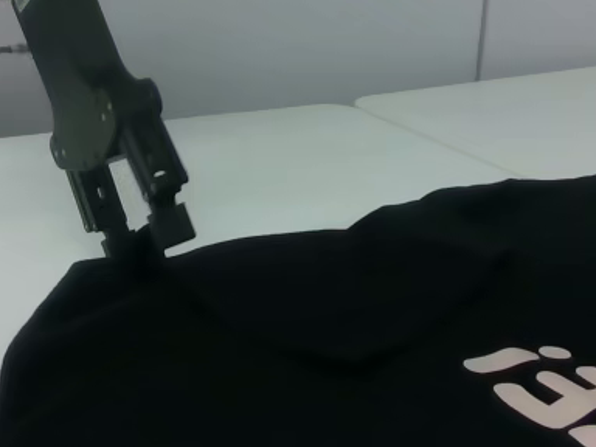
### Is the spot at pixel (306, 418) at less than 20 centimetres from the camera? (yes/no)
No

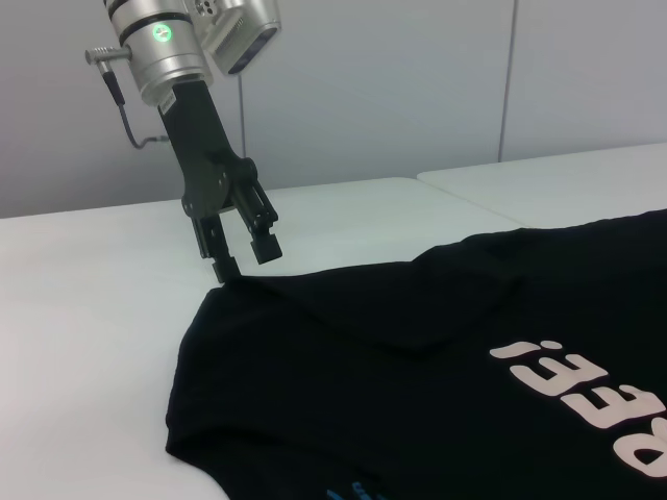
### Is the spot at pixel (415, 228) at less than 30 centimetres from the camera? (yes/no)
No

